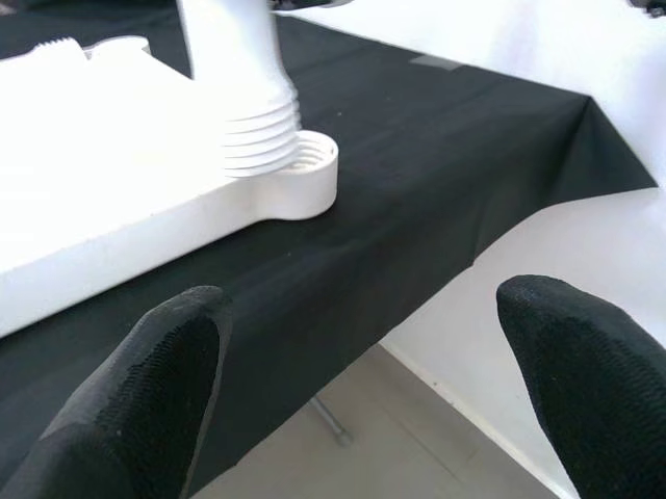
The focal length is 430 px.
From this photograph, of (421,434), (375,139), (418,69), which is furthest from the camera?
(421,434)

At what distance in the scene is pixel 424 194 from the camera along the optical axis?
31.5 cm

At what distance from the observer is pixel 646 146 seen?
0.417 meters

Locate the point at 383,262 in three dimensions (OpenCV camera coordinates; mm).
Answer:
(34, 5, 302)

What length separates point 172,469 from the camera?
6.9 centimetres

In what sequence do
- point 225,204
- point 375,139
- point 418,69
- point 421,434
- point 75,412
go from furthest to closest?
point 421,434 → point 418,69 → point 375,139 → point 225,204 → point 75,412

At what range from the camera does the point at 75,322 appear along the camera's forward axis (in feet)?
0.800

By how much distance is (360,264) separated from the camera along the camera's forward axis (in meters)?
0.286

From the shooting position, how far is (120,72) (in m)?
0.396

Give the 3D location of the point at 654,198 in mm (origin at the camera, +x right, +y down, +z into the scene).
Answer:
(333, -61, 433)

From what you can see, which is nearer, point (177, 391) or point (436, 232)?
point (177, 391)

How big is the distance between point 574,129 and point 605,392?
429 mm

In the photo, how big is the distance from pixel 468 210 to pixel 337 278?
142mm

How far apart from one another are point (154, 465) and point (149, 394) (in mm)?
11

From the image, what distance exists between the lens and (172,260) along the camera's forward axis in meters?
0.274

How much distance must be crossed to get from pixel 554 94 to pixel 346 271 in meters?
0.329

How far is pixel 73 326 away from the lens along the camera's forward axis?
0.794 feet

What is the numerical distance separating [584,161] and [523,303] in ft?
1.420

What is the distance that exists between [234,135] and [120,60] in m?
0.250

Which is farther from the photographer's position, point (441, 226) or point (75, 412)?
point (441, 226)

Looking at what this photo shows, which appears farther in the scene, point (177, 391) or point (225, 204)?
point (225, 204)

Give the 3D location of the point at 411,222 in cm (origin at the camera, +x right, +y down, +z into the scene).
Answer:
(5.5, -2.4, 30.6)

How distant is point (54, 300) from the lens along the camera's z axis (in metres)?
0.242
